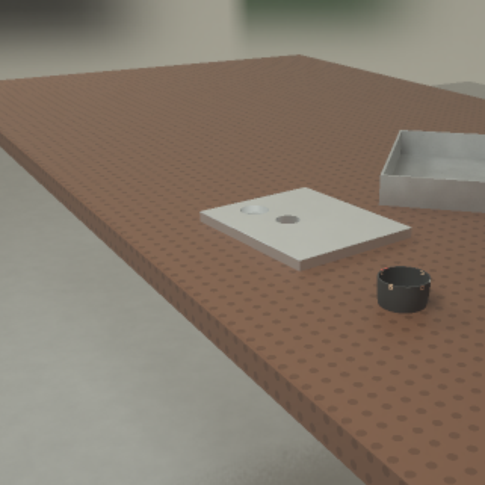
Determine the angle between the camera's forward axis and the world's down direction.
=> Approximately 69 degrees.
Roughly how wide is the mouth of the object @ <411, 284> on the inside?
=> Approximately 0.04 m.
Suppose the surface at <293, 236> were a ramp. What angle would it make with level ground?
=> Approximately 0 degrees.
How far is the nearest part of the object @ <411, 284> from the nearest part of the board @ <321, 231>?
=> Approximately 0.08 m.
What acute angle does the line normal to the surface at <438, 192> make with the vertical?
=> Approximately 90 degrees.
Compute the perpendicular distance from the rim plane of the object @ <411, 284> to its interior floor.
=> Approximately 0.02 m.
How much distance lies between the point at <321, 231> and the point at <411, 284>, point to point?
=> Approximately 0.14 m.
